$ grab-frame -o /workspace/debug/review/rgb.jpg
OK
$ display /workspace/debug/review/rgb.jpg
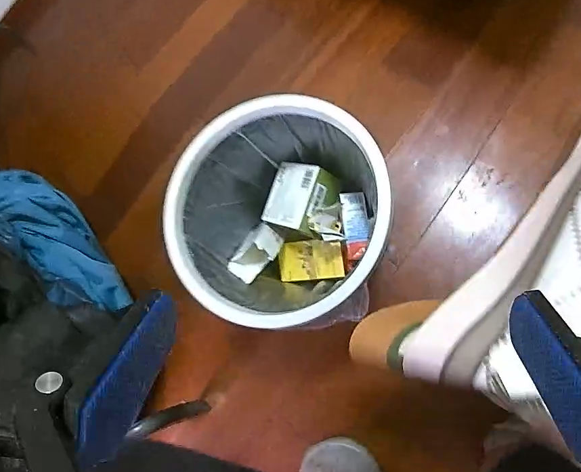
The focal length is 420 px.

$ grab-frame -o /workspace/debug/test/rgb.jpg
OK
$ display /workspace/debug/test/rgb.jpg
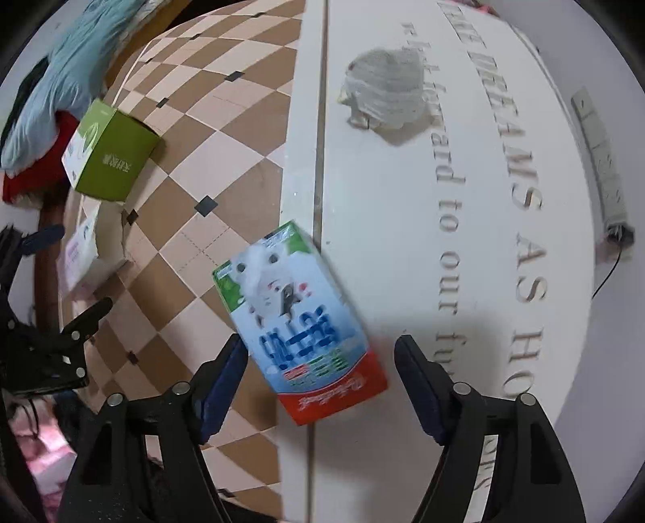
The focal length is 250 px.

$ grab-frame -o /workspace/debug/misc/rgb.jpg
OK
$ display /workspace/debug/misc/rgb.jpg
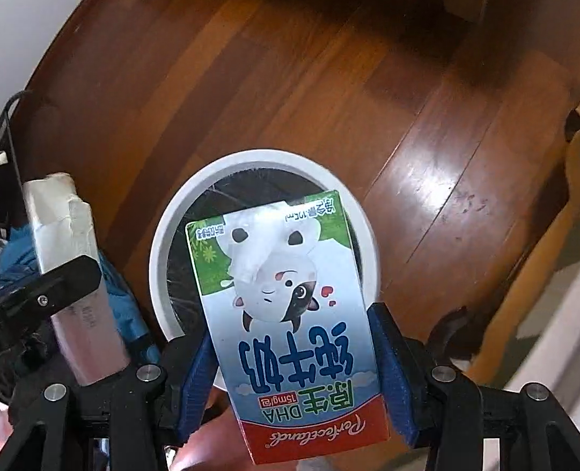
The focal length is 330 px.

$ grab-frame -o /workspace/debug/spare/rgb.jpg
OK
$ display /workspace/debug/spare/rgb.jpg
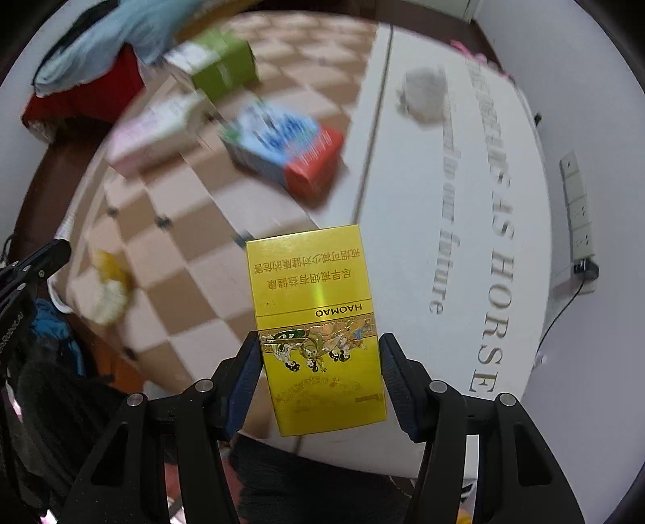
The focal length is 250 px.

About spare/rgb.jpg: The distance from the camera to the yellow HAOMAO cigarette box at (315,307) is 11.2 cm.
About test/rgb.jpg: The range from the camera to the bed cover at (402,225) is 13.0 cm.
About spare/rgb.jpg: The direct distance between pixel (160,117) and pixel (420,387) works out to 29.7 cm.
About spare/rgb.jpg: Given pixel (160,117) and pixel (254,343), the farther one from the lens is pixel (160,117).
